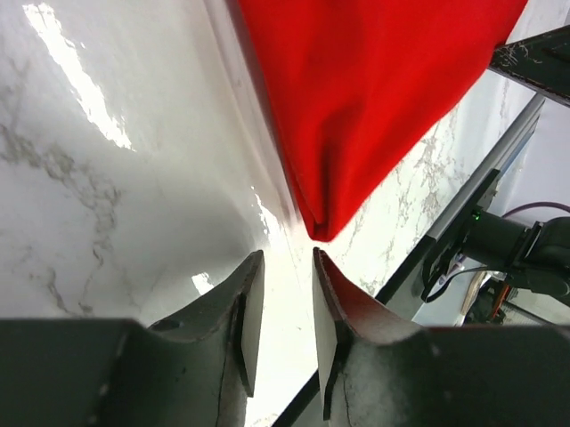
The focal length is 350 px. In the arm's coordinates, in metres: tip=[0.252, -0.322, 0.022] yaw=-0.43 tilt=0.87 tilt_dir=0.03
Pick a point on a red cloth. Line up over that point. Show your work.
Red cloth: pixel (362, 73)
Where the gripper would land: (262, 244)
Error right in the image ≈ 0.052 m
Error up in the image ≈ 0.068 m
Image right, in the arm's axes = (cos(yaw), sin(yaw)) = (cos(-0.43), sin(-0.43)) = (0.909, -0.417)
Image up, in the arm's axes = (-sin(yaw), cos(yaw)) = (0.417, 0.909)
Move = error right * image right + error up * image up = 0.052 * (0.909, -0.417) + 0.068 * (0.417, 0.909) = (0.076, 0.040) m
Goal = tip + move = (0.252, -0.322) + (0.076, 0.040) = (0.328, -0.282) m
Distance to move = sqrt(0.076^2 + 0.040^2) = 0.086 m
Lined up to begin with (within 0.02 m)? 0.086 >= 0.02, so no
